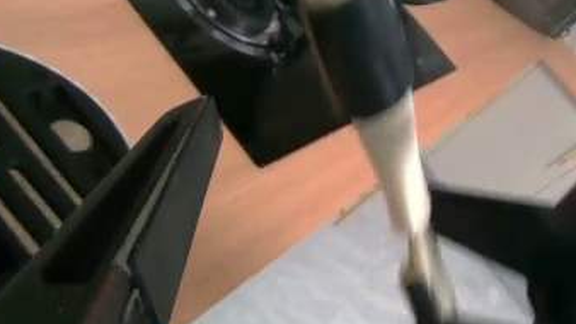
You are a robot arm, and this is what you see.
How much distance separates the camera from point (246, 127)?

around 676 mm

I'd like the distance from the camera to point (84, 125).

around 295 mm

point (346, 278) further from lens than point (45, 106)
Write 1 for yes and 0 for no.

1

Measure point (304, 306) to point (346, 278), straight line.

around 217 mm

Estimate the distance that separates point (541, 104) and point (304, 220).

around 1041 mm

